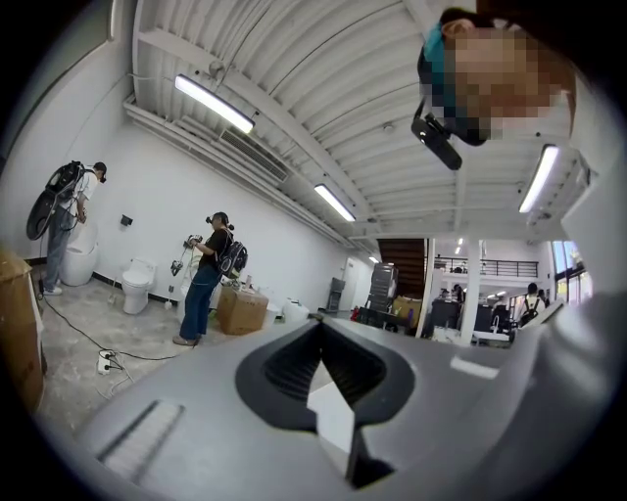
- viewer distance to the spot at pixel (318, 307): 4.2 m
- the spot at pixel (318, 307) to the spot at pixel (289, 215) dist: 2.8 m
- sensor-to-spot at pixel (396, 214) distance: 2.9 m
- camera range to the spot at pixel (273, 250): 3.1 m
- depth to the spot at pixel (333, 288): 4.4 m
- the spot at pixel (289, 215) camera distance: 3.4 m
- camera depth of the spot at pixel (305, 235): 3.7 m
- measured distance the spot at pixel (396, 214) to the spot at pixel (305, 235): 2.2 m
